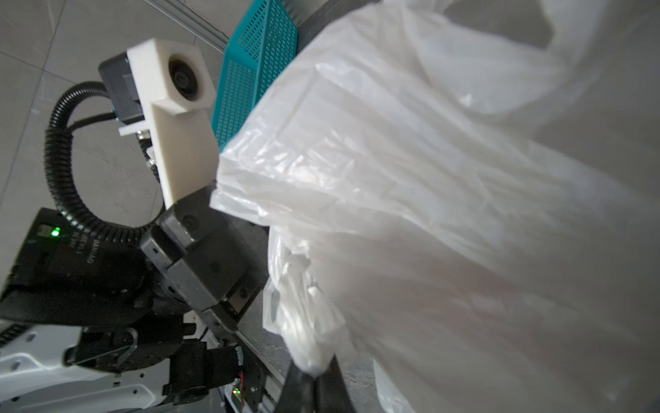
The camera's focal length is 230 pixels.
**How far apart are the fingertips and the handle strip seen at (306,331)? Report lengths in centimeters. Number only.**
2.5

